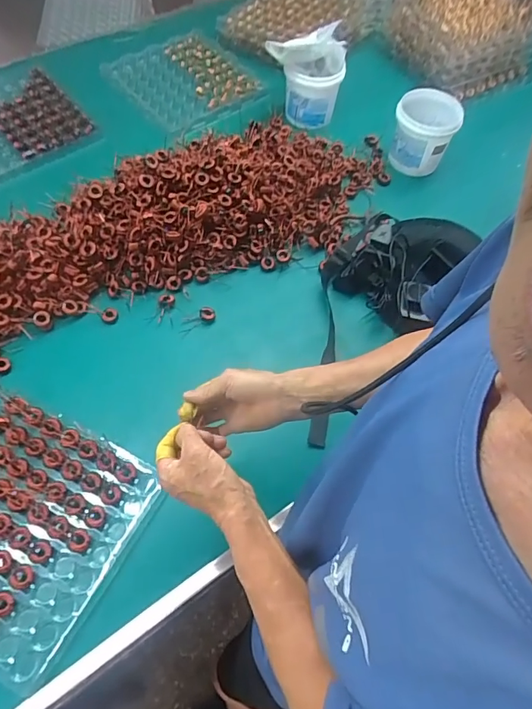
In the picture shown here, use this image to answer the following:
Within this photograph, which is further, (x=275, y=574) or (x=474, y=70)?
(x=474, y=70)

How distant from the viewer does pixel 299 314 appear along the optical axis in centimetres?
80.6

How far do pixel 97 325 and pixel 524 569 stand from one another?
2.356 ft

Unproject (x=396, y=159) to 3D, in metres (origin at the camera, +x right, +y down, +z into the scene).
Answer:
(0.275, -0.412, 0.983)

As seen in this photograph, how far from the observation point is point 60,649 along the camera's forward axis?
21.49 inches

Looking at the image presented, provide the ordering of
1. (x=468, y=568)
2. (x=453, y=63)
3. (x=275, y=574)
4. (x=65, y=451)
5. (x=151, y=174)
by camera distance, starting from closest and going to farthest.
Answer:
(x=468, y=568) < (x=275, y=574) < (x=65, y=451) < (x=151, y=174) < (x=453, y=63)

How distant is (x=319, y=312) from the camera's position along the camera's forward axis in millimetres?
806

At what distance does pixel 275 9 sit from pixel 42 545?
1.328 meters

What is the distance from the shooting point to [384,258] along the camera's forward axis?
0.817 meters

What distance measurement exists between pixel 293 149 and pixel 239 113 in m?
0.222

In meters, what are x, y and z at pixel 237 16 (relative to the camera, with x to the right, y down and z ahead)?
(-0.073, -0.870, 1.198)

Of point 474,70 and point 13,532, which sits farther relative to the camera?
point 474,70

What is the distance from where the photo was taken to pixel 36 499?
63.0 centimetres

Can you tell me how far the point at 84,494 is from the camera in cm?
63.6

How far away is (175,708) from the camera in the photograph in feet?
3.679

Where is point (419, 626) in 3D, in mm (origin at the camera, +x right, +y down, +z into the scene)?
(72, 128, 219)

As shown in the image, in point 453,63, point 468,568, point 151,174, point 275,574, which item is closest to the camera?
point 468,568

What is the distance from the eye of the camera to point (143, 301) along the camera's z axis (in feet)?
2.618

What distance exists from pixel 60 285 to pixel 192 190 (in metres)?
0.282

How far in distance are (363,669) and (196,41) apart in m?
1.347

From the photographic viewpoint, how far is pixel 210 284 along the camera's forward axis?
82.5 centimetres

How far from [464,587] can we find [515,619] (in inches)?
0.93

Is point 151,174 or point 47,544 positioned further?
point 151,174
